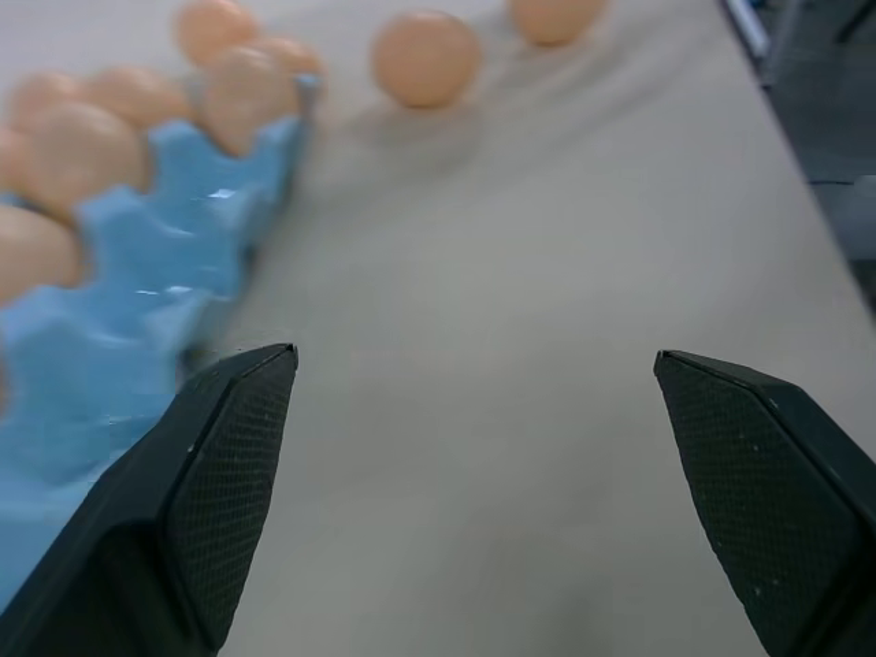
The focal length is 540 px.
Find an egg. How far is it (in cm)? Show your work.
Position in the image: (251, 92)
Edges: (204, 127), (280, 67)
Apparent size = √((280 − 204)² + (127 − 67)²) = 97 px
True size ≈ 4.0 cm
Distance = focal length × true size / apparent size = 540 × 4.0 / 97 = 22.3 cm
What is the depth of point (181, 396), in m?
0.072
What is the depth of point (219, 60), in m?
0.215
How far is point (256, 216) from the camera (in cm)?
20.1
